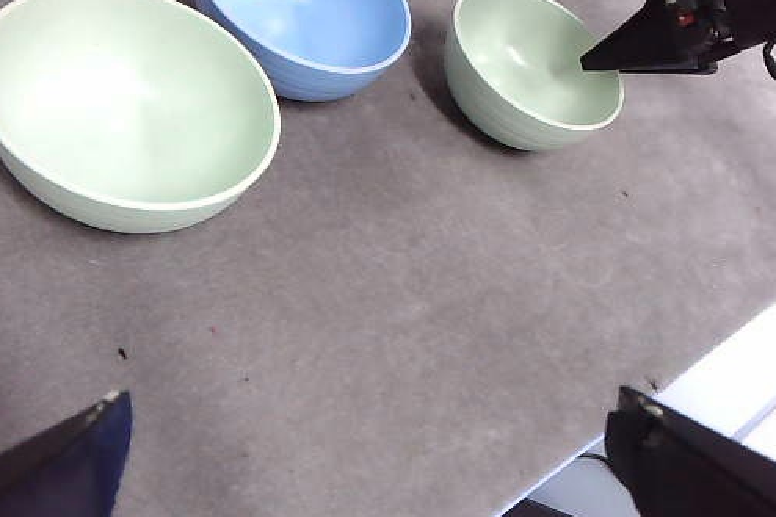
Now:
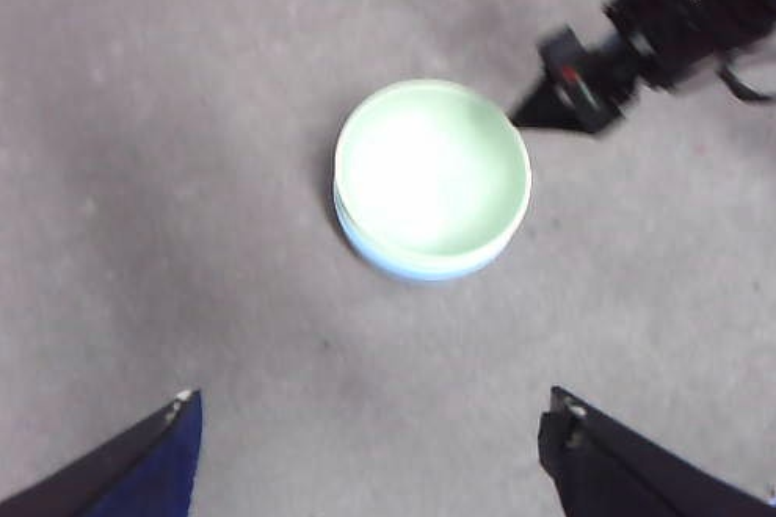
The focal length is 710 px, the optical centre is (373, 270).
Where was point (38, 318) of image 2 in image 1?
out of view
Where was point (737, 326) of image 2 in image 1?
[611, 225]
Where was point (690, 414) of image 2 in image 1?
[572, 298]
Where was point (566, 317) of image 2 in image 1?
[447, 183]
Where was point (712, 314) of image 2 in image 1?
[587, 210]
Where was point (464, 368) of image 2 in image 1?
[334, 211]
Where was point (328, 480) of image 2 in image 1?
[148, 305]
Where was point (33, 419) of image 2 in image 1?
out of view
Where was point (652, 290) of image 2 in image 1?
[532, 177]
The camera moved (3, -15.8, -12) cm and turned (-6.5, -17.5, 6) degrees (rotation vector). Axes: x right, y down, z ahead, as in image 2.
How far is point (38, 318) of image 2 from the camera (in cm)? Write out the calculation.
Match in image 1: out of view, so can't triangulate
Depth ~ 50.5 cm
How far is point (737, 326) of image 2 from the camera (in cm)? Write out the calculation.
Match in image 1: (611, 225)
Lens distortion: small
With the camera's turn undone = (611, 225) rotated by (6.5, 17.5, -6) degrees = (884, 85)
Disparity in y = 85 - 326 = -241 px
Pixels from centre = 85 - 270 = -185 px
Depth = (focal length * move down - pixels from centre * move ahead) / disparity = (710 * (-15.8) - (-185) * (-12)) / (-241) = (-11218 - 2220) / (-241) = -13438 / (-241) = 55.8 cm
